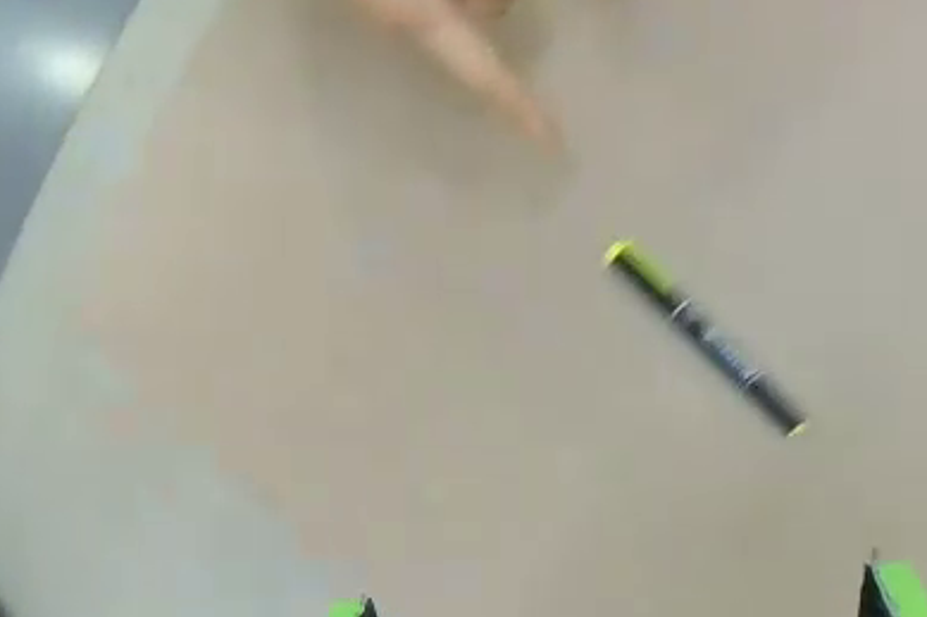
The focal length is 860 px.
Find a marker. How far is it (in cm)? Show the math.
Position in the image: (623, 258)
Opposite edges: (613, 246), (802, 428)
Size in pixels = sqrt((802 - 613)^2 + (428 - 246)^2) = 262 px
Actual size: about 13.3 cm
Depth = focal length * actual size / size in pixels = 860 * 13.3 / 262 = 43.7 cm
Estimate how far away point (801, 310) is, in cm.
42.1
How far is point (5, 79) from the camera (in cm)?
176.3
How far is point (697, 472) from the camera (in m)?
0.43
